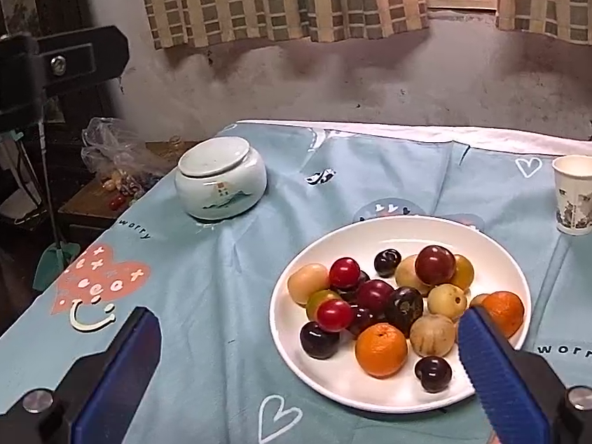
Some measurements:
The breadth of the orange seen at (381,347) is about 46 mm.
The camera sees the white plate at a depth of 364 mm.
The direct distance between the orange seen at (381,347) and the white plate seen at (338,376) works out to 52 mm.
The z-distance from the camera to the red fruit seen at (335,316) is 365 mm.
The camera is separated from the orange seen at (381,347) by 346 mm.
